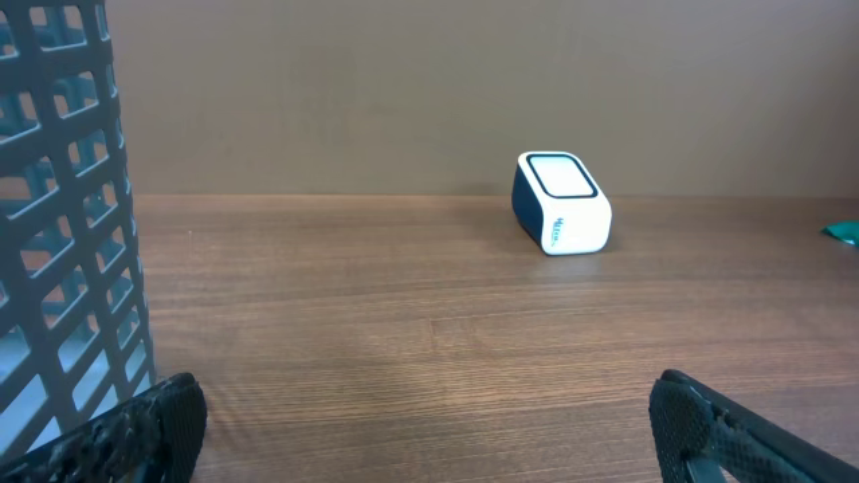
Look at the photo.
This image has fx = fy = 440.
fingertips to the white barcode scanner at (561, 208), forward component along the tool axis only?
15.3 inches
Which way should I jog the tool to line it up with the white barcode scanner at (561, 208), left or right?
right
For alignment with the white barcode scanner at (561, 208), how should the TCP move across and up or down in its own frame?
right by 5.8 inches; down by 4.3 inches
